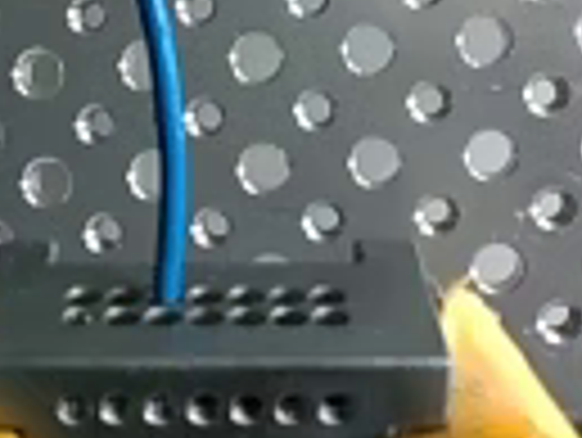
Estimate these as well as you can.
Question: Give the depth of point 390,228 relative to the camera. In centimeters, please.
Answer: Roughly 24.5cm

Question: how far between point 390,228 and point 74,331
In centimeters, please.
Answer: Roughly 13.2cm

Question: Is distance camera to point 56,399 smaller than 7cm? (Y/N)
Answer: N

Question: quick q: point 372,408 under 7cm from the cam? (Y/N)
Answer: N

Question: camera to point 74,331 distance pls
In centimeters, please.
Answer: Roughly 11.9cm

Question: Quick one: depth of point 372,160? In centimeters, please.
Answer: Roughly 24.5cm

Question: Along the viewing direction, how far away is point 259,83? In centimeters, please.
Answer: Roughly 24.3cm

